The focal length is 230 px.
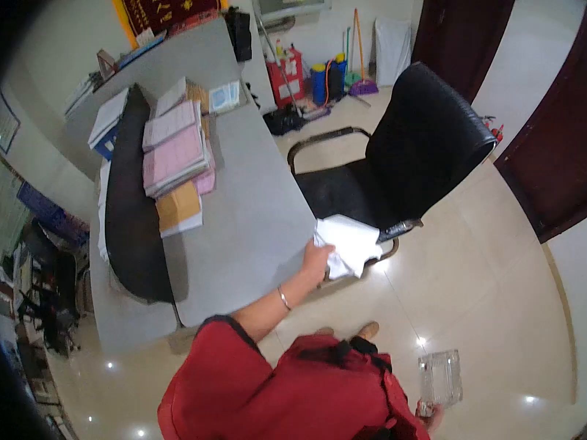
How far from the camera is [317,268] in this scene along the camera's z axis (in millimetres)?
443

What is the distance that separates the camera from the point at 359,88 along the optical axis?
76.72 inches

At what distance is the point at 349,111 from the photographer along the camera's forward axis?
193.1 cm

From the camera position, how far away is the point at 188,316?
2.207ft

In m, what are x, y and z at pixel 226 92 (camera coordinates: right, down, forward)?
(-0.391, -0.700, 1.071)

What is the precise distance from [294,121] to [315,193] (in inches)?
39.85

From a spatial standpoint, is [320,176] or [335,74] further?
[335,74]

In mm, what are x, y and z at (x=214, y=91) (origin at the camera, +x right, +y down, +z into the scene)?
(-470, -717, 1076)

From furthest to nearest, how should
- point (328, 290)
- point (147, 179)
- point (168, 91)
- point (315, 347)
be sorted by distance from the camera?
1. point (328, 290)
2. point (168, 91)
3. point (147, 179)
4. point (315, 347)

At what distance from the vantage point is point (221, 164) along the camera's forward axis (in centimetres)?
89.0

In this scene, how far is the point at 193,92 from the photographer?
99.1cm

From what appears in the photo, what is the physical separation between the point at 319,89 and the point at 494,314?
2475 millimetres

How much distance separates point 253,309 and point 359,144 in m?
1.844

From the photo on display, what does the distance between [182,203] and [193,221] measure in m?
0.100

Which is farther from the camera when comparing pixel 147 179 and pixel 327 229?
pixel 147 179

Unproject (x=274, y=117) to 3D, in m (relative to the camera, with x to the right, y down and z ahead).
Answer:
(-0.182, -0.874, 1.795)

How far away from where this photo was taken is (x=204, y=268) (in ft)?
2.438

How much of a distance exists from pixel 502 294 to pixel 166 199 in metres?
2.322

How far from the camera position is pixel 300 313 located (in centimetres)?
132.5

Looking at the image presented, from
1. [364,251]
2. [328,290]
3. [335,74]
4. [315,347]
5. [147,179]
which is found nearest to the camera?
[315,347]

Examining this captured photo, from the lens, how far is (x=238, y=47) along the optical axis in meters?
1.139

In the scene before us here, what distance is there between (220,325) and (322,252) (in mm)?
248

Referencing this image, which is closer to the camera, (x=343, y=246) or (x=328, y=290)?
(x=343, y=246)
